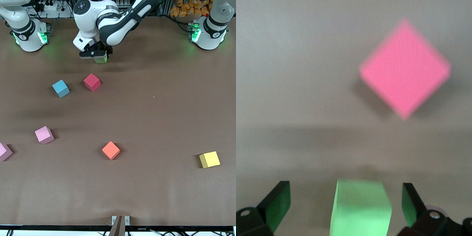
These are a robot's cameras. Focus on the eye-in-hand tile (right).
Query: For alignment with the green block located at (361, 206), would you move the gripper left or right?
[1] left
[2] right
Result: 2
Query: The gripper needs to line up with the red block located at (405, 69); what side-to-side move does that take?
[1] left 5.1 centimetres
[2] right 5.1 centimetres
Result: 2
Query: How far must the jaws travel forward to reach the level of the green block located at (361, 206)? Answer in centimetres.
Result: 1.5 centimetres
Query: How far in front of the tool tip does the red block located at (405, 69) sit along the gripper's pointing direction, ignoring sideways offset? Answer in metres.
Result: 0.010 metres
